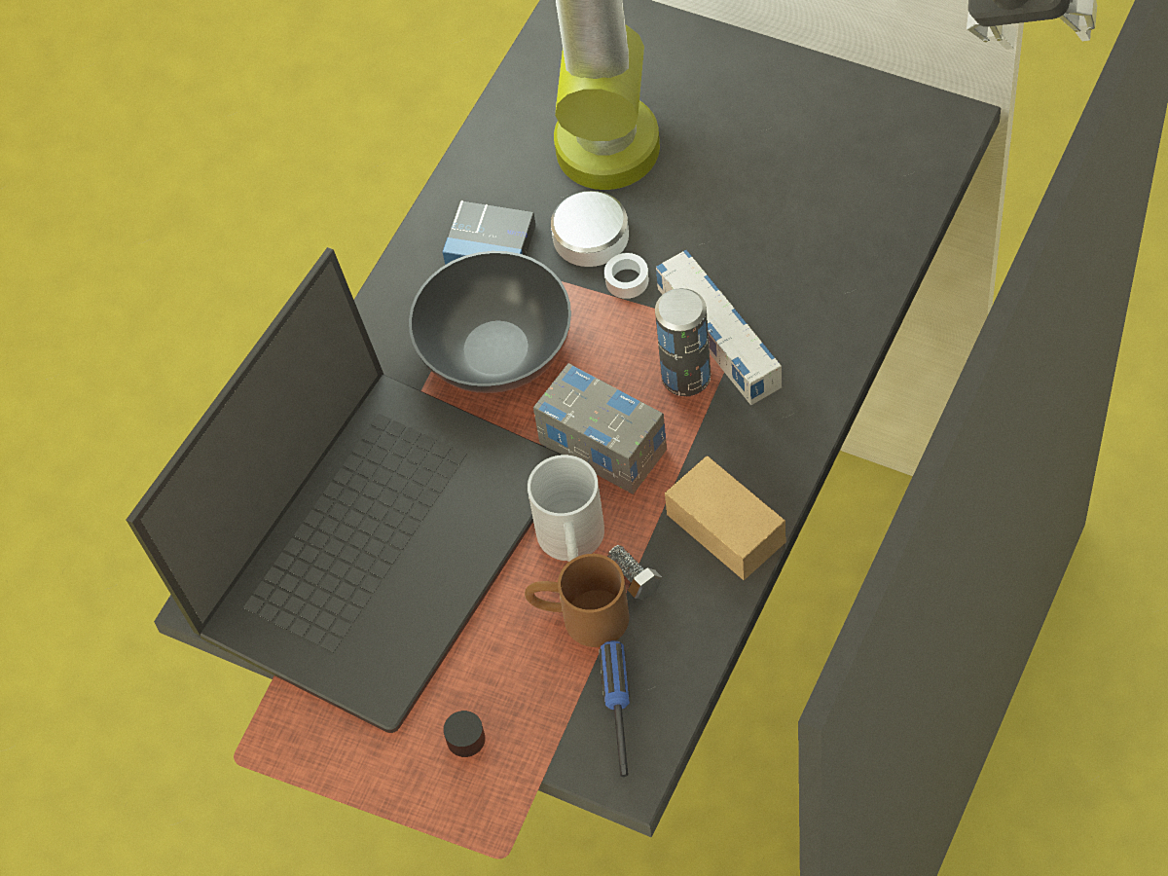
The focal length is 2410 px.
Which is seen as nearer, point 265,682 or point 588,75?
point 588,75

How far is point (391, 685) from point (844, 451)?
1.287 m

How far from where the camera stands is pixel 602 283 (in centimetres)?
266.6

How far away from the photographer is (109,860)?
329.9 centimetres

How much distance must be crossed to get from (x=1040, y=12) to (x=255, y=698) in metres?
1.563

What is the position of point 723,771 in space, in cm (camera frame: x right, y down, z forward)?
(19.1, 45.5, 329.6)

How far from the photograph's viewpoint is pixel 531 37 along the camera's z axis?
2.860 metres

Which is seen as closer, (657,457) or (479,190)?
(657,457)

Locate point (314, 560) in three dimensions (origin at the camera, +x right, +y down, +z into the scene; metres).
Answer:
(-0.278, 0.126, 2.497)

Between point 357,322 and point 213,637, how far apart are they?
359 millimetres

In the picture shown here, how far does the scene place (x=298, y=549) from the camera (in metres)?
2.504

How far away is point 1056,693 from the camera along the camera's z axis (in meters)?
3.317

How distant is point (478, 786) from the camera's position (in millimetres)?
2362

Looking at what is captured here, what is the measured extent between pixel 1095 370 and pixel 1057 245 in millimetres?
684

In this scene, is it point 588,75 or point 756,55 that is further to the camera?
point 756,55

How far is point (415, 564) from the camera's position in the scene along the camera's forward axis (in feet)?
8.153

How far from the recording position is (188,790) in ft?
10.973
